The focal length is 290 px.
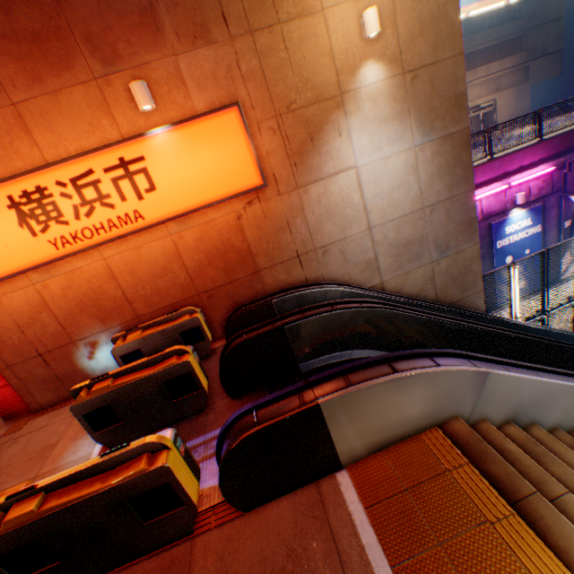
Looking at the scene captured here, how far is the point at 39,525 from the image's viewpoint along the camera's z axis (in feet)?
9.10

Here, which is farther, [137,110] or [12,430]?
[12,430]

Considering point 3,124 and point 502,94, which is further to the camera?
point 502,94

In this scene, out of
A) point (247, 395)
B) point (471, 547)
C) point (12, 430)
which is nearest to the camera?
point (471, 547)

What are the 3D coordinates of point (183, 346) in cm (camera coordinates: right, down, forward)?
(-174, 100, 483)

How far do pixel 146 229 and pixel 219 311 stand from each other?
2.46 m

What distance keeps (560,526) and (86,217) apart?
7.83m

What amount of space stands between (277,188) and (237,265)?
6.57 feet

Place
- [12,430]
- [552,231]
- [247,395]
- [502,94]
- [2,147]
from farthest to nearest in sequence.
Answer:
[502,94]
[552,231]
[12,430]
[2,147]
[247,395]

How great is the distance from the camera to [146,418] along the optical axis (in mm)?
4820

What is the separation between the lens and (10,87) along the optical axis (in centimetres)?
505

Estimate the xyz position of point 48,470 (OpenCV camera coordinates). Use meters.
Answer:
(-4.08, 3.14, 4.91)

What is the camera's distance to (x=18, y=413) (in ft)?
23.0

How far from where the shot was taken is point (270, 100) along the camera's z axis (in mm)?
5922

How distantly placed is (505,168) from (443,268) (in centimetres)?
788

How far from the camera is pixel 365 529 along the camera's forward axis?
2.73 meters

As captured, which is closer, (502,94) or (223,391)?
(223,391)

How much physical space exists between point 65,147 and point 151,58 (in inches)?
91.2

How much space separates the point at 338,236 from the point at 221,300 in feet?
10.8

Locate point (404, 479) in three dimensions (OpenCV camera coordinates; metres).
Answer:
(1.23, 2.02, 3.01)

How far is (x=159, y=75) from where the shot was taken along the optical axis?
17.8 ft

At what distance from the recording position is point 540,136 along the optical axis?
12.5m

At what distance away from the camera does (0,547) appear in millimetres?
2760
